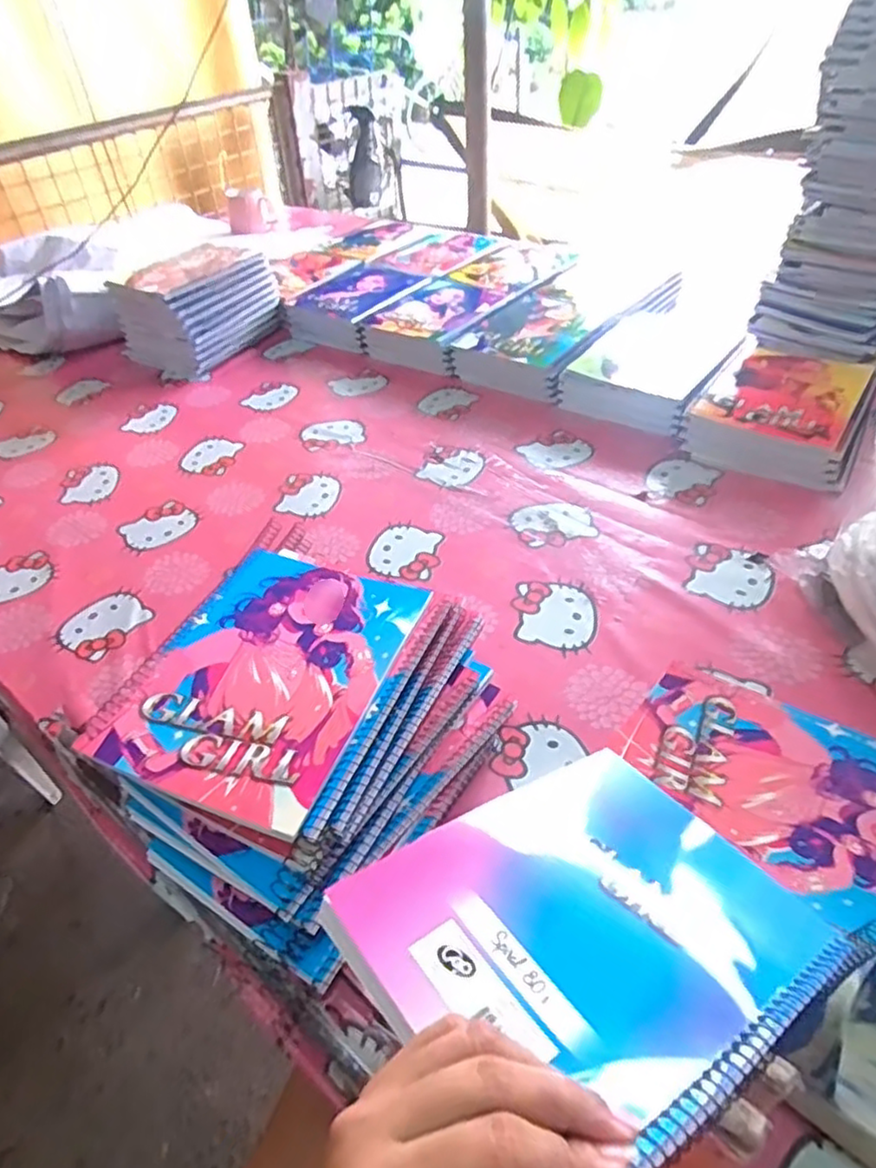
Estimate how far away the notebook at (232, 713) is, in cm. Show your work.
Edge pixels: (326, 567), (189, 805)
True size ≈ 17.7 cm
Apparent size = √((326 - 189)² + (805 - 567)²) = 275 px
Focal length ≈ 680 px
Depth = focal length × true size / apparent size = 680 × 17.7 / 275 = 43.8 cm
